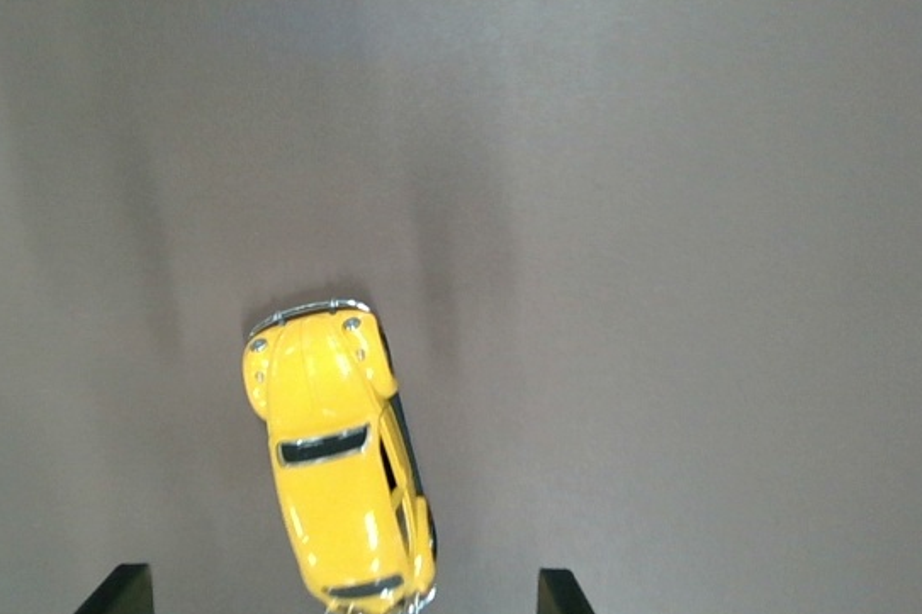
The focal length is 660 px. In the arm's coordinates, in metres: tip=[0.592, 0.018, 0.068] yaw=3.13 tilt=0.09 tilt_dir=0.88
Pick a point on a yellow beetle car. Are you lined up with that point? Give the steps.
Yellow beetle car: pixel (320, 382)
Spot straight below the gripper: (364, 521)
Offset right in the picture ≈ -0.013 m
Offset up in the picture ≈ 0.041 m
Picture right, in the arm's axes = (cos(yaw), sin(yaw)) = (cos(3.13), sin(3.13)) = (-1.000, 0.012)
Picture up, in the arm's axes = (-sin(yaw), cos(yaw)) = (-0.012, -1.000)
Move = offset right × picture right + offset up × picture up = -0.013 × (-1.000, 0.012) + 0.041 × (-0.012, -1.000) = (0.013, -0.041) m
Target = tip + move = (0.592, 0.018) + (0.013, -0.041) = (0.605, -0.023) m
Length of the move = √(0.013² + (-0.041)²) = 0.043 m
Lined up (within 0.02 m)? 0.043 ≥ 0.02, so no
